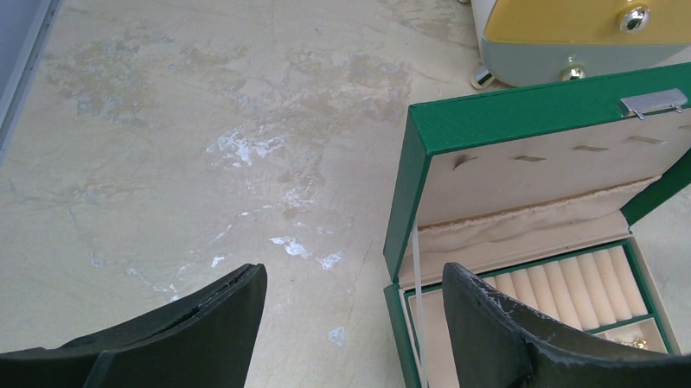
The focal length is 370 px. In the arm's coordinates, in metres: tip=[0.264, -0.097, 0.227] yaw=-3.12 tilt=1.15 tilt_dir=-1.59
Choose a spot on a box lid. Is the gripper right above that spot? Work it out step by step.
Box lid: pixel (502, 160)
Where the gripper would land: (341, 306)
Error right in the image ~ 0.087 m
Error up in the image ~ 0.071 m
Image right, in the arm's axes = (cos(yaw), sin(yaw)) = (cos(-3.12), sin(-3.12)) = (-1.000, -0.022)
Image up, in the arm's axes = (-sin(yaw), cos(yaw)) = (0.022, -1.000)
Move = error right * image right + error up * image up = 0.087 * (-1.000, -0.022) + 0.071 * (0.022, -1.000) = (-0.085, -0.073) m
New position = tip + move = (0.264, -0.097) + (-0.085, -0.073) = (0.179, -0.170) m
Length of the move = sqrt((-0.085)**2 + (-0.073)**2) = 0.112 m
Lined up (within 0.02 m)? 0.112 >= 0.02, so no
